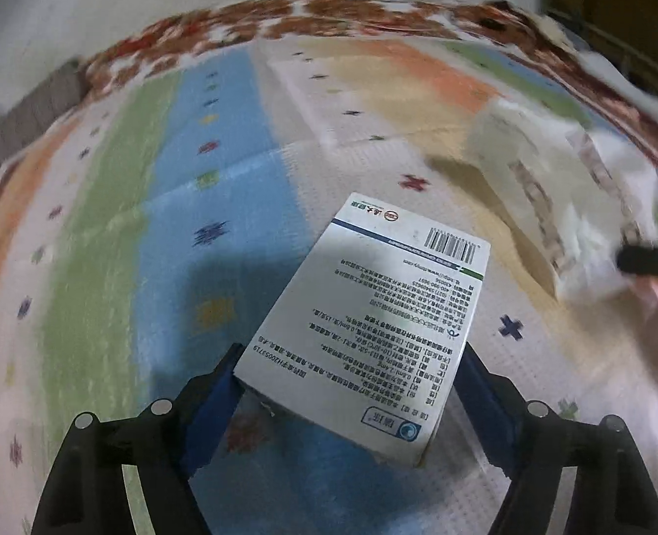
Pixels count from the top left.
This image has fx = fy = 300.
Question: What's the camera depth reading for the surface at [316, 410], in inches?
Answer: The photo places the surface at [316, 410] at a depth of 3.6 in.

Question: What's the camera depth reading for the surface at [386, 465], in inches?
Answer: The photo places the surface at [386, 465] at a depth of 4.1 in.

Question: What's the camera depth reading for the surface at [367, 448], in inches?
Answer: The photo places the surface at [367, 448] at a depth of 3.2 in.

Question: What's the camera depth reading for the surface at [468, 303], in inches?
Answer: The photo places the surface at [468, 303] at a depth of 4.2 in.

